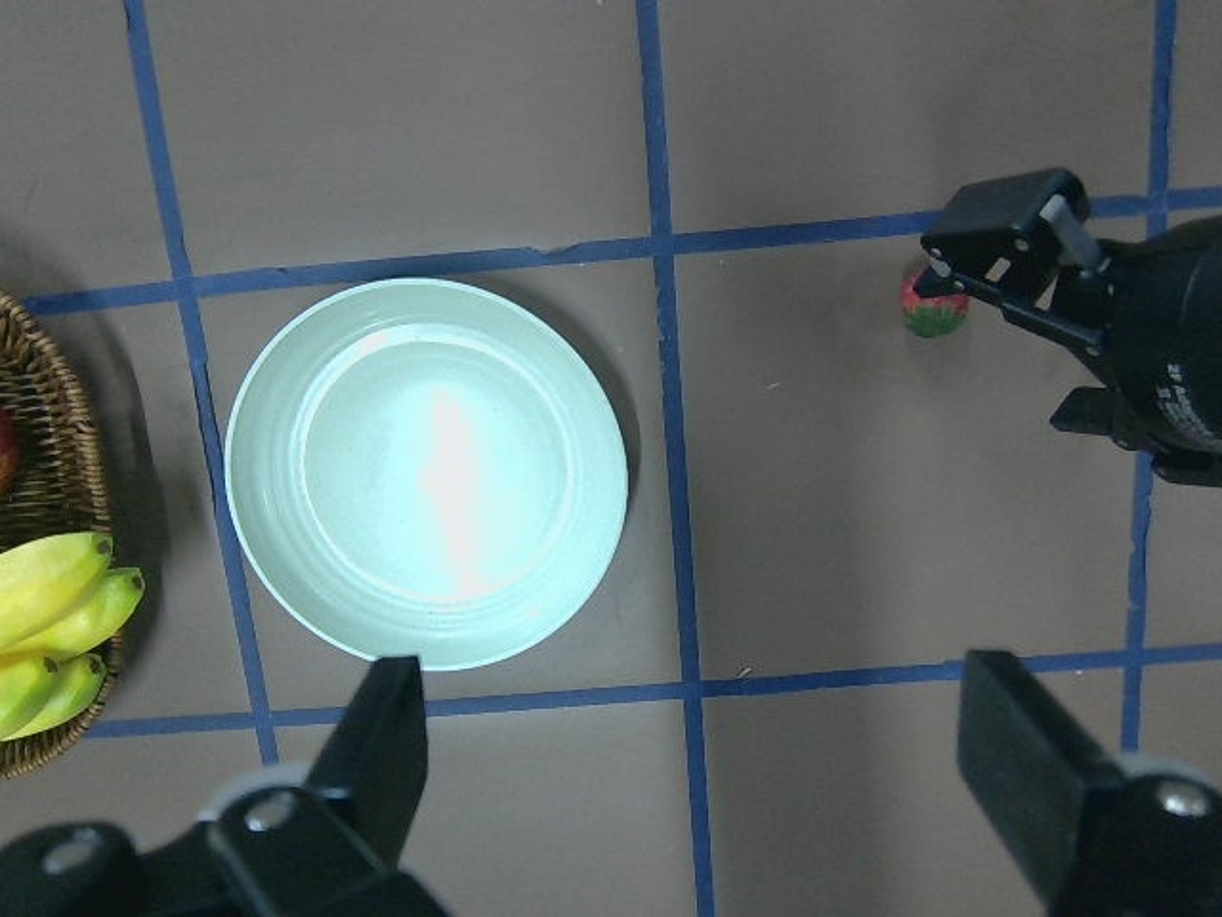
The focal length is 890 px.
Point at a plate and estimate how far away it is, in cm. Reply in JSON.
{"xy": [426, 467], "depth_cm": 45.6}
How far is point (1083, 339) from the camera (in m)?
0.297
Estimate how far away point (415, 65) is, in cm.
41.9
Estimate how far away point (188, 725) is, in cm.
49.8
